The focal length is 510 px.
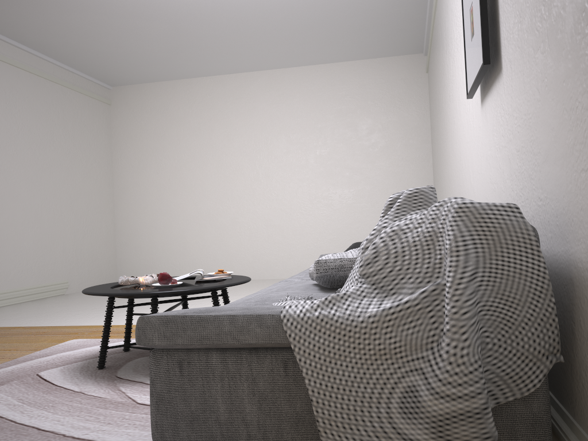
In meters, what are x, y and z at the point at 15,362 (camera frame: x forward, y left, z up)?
(3.01, 1.77, -0.84)

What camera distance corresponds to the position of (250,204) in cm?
786

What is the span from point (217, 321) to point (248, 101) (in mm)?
6892

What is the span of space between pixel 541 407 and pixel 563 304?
29 cm

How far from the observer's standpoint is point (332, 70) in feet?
25.1

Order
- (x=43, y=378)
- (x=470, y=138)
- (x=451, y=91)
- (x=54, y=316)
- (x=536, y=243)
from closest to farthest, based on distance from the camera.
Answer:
(x=536, y=243), (x=43, y=378), (x=470, y=138), (x=451, y=91), (x=54, y=316)

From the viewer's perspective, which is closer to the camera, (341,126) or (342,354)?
(342,354)

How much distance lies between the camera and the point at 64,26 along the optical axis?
5.88m

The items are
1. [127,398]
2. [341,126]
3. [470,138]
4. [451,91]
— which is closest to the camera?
[127,398]

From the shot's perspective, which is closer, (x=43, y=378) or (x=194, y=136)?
(x=43, y=378)

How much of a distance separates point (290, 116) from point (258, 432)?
6.75 m

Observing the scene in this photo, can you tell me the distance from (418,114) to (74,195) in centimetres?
509

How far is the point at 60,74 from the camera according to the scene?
23.4 feet

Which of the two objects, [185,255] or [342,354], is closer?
[342,354]

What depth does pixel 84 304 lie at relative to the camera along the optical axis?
579 cm

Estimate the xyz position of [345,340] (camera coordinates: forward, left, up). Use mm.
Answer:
(1283, -80, -301)

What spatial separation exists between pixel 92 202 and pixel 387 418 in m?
7.40

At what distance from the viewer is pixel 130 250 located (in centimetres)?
822

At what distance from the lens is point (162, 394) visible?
1.43m

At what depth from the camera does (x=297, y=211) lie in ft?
25.4

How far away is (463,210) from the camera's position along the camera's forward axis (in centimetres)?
127

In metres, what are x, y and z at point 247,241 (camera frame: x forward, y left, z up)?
(7.86, 1.03, -0.32)

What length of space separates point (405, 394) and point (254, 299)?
85 cm
